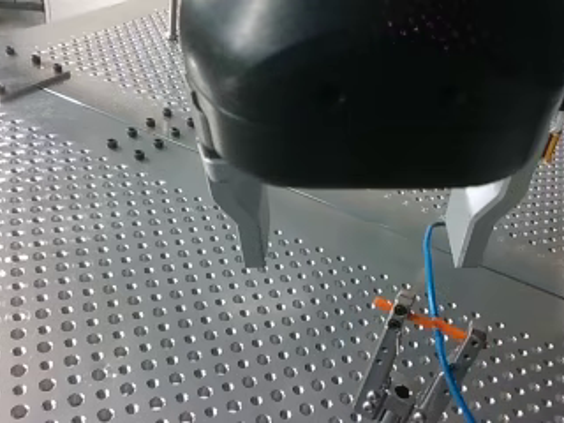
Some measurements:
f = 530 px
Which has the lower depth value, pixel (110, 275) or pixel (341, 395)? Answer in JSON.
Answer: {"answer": "pixel (341, 395)"}
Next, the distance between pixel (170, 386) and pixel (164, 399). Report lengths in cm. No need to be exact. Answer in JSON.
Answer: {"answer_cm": 1}
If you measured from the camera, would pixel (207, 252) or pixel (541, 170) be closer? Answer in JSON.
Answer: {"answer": "pixel (207, 252)"}
